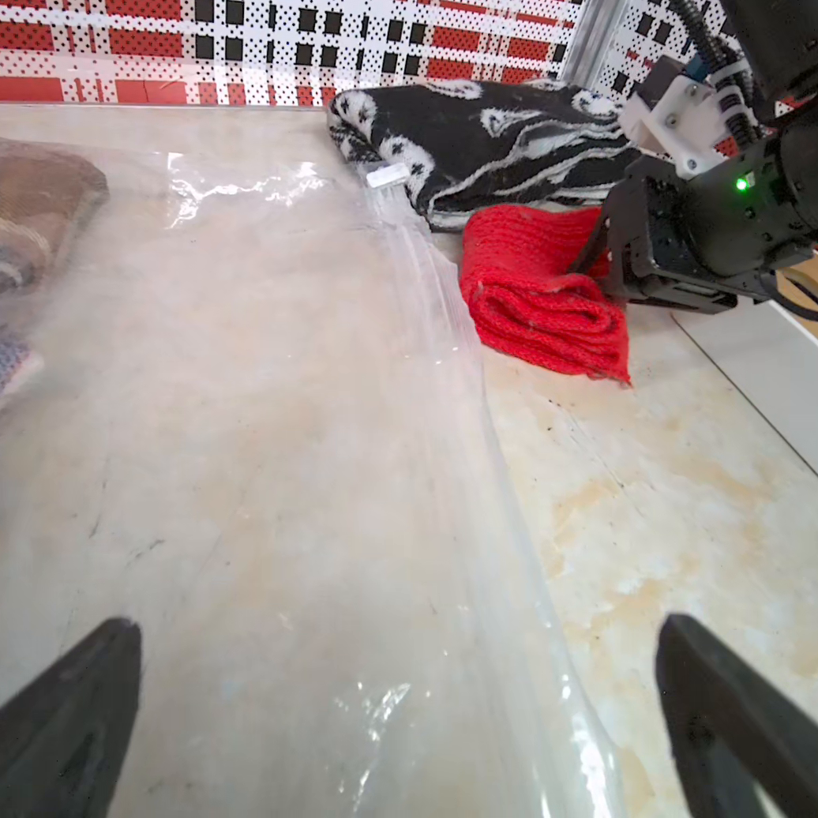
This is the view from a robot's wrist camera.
Is the tool tip left of the red scarf? Write 1 for yes and 0 for no.
1
Is the tool tip left of the vacuum bag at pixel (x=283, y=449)? Write 1 for yes and 0 for no.
0
Distance the end effector must still advance to come level with the vacuum bag?
around 153 mm
how far is the red scarf in front of gripper along the direction its pointing
around 251 mm
